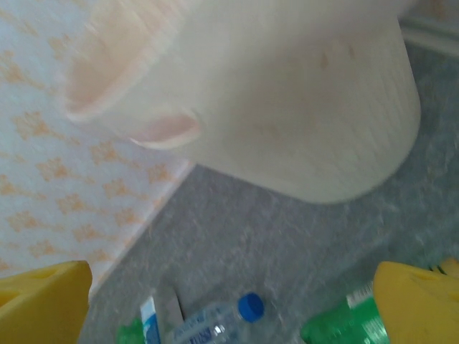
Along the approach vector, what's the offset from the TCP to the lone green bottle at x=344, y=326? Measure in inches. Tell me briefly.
The lone green bottle at x=344, y=326 is 3.7 in ahead.
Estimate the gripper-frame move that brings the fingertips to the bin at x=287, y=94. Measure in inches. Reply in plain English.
Should be 1.3 in to the right, 1.6 in up and 4.0 in forward.
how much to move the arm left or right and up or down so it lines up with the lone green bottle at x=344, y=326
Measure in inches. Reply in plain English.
4.0 in to the right and 6.5 in down in the gripper's frame.
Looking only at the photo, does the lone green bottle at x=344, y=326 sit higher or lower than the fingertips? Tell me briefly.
In the photo, the lone green bottle at x=344, y=326 appears lower than the fingertips.
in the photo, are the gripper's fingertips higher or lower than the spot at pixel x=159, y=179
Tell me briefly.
The gripper's fingertips are lower in the photo.
